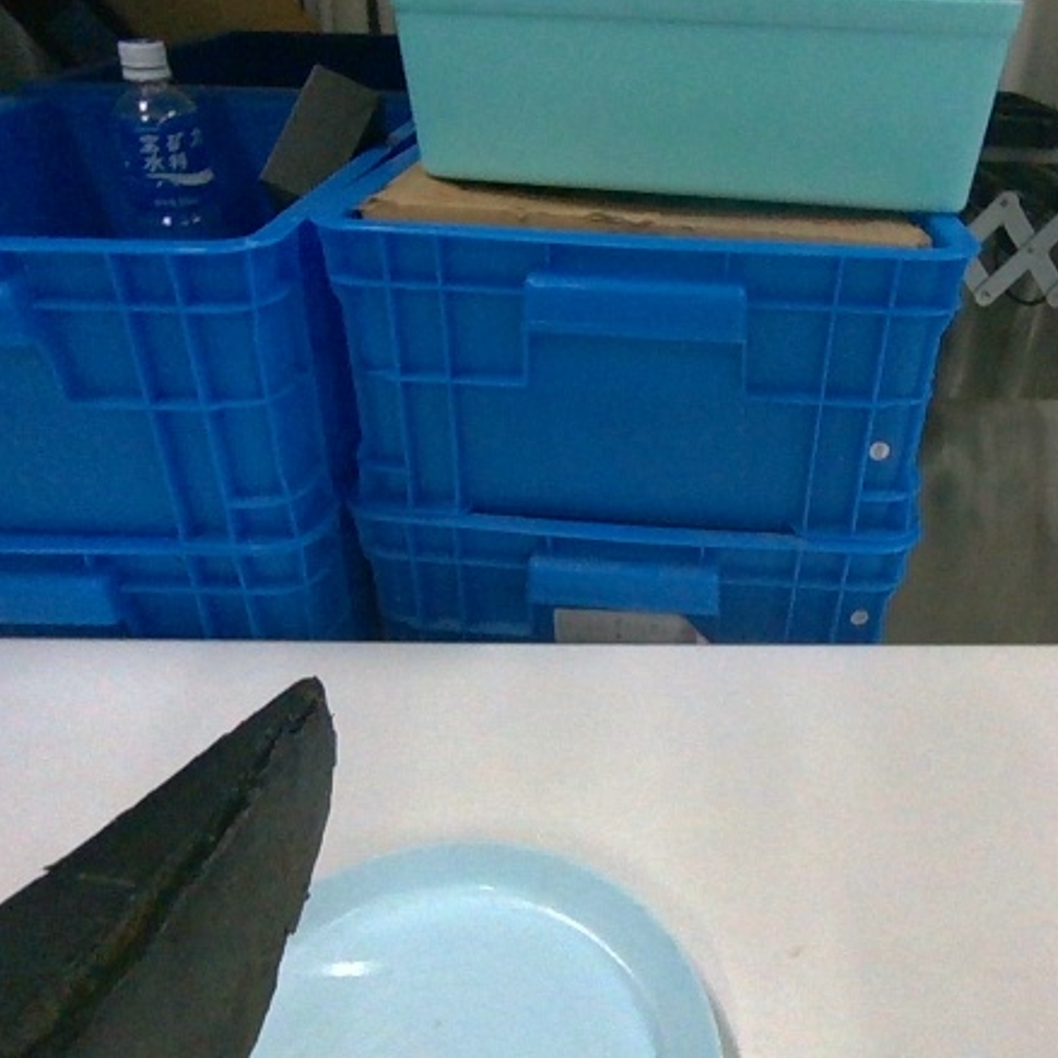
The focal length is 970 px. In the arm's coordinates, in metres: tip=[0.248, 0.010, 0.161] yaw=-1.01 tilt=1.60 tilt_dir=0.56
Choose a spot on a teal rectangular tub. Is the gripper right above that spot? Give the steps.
Teal rectangular tub: pixel (692, 83)
Where the gripper would land: below the image
Offset right in the image ≈ 0.005 m
Offset up in the image ≈ 0.442 m
Image right, in the arm's axes = (cos(yaw), sin(yaw)) = (cos(-1.01), sin(-1.01)) = (0.532, -0.847)
Image up, in the arm's axes = (-sin(yaw), cos(yaw)) = (0.847, 0.532)
Move = offset right · image right + offset up · image up = 0.005 · (0.532, -0.847) + 0.442 · (0.847, 0.532) = (0.377, 0.231) m
Goal = tip + move = (0.248, 0.010) + (0.377, 0.231) = (0.625, 0.241) m
Length of the move = √(0.377² + 0.231²) = 0.442 m
Lined up (within 0.02 m)? 0.442 ≥ 0.02, so no
